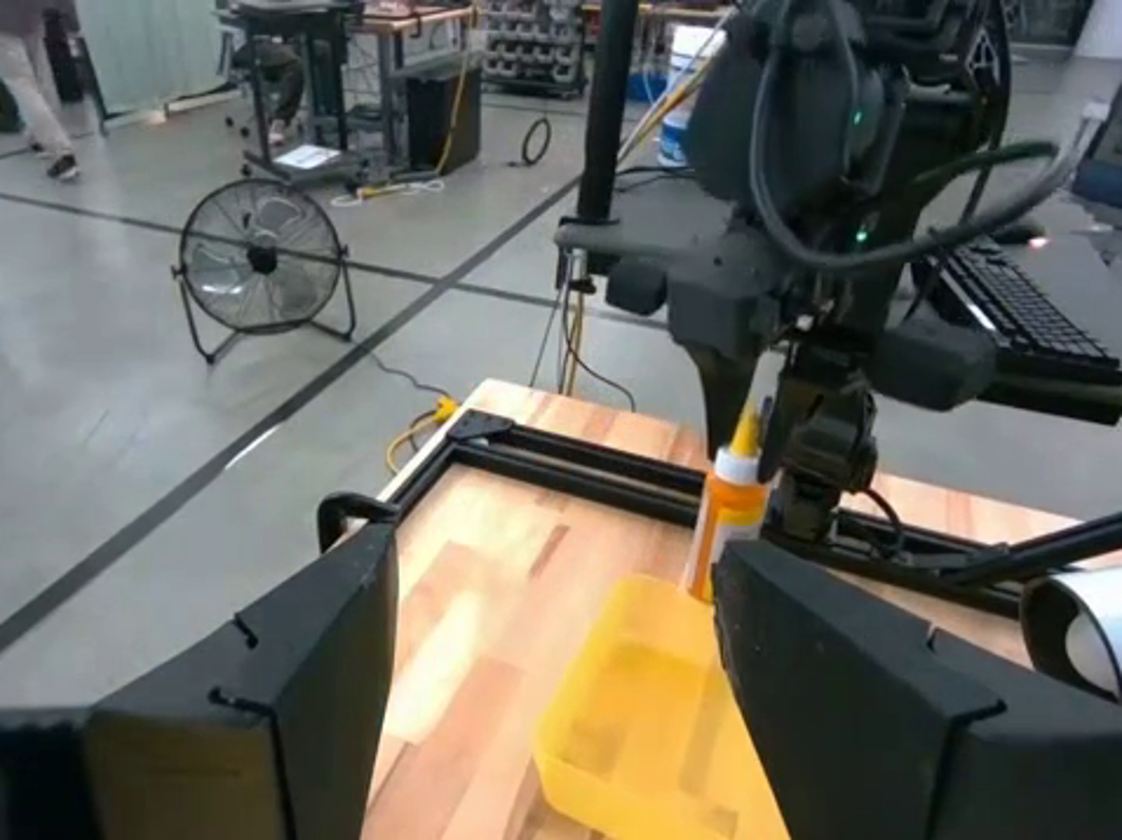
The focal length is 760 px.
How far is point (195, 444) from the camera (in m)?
2.35
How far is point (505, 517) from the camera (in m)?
0.77
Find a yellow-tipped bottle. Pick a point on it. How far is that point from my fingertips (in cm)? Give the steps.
Where the fingertips would meet: at (565, 562), depth ≈ 11.0 cm
Yellow-tipped bottle: at (731, 519), depth ≈ 42.3 cm
Forward = object depth - fingertip depth = 42.3 - 11.0 = 31.3 cm
Right of the fingertips ≈ 12.1 cm
Down from the fingertips ≈ 3.1 cm
Straight-line distance = sqrt(forward^2 + right^2 + down^2) = sqrt(31.3^2 + 12.1^2 + 3.1^2) = 33.7 cm
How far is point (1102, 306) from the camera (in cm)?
102.8
